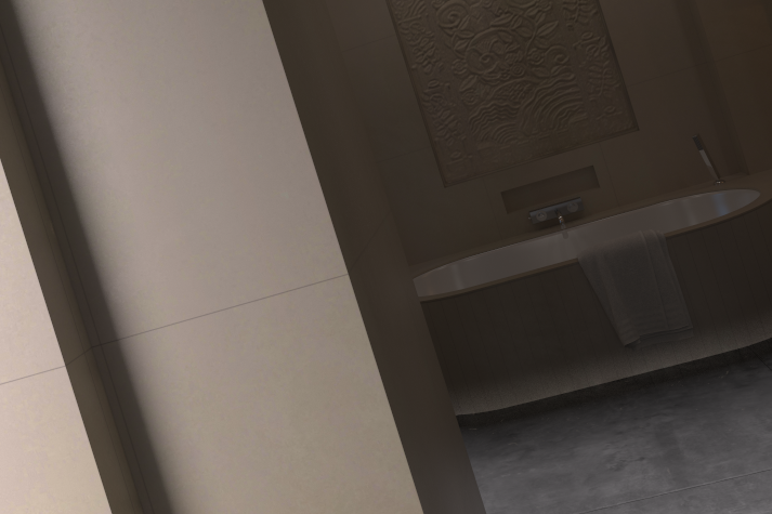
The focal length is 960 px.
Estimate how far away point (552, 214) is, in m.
4.981
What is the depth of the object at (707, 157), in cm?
486.0
